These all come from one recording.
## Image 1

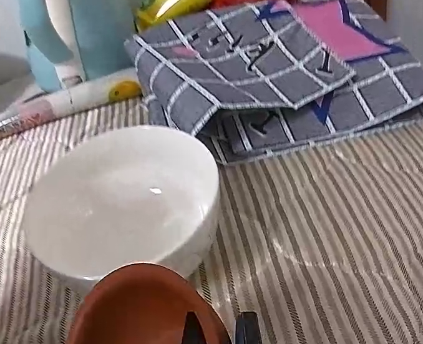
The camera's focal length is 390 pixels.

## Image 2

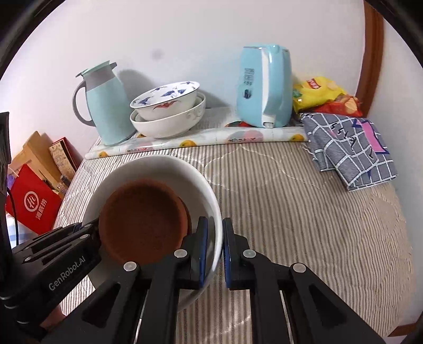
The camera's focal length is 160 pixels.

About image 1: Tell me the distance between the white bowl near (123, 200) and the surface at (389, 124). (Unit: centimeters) 24.1
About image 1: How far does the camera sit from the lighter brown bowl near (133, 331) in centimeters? 12.5
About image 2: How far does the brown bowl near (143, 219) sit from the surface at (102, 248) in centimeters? 4.5
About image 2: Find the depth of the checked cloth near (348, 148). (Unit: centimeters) 26.4
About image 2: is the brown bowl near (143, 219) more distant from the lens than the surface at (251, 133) no
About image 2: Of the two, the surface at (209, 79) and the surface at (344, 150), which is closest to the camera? surface at (344, 150)
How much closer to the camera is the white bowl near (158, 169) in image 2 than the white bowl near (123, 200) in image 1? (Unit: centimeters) 12.8
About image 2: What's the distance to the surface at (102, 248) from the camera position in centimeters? 10.1
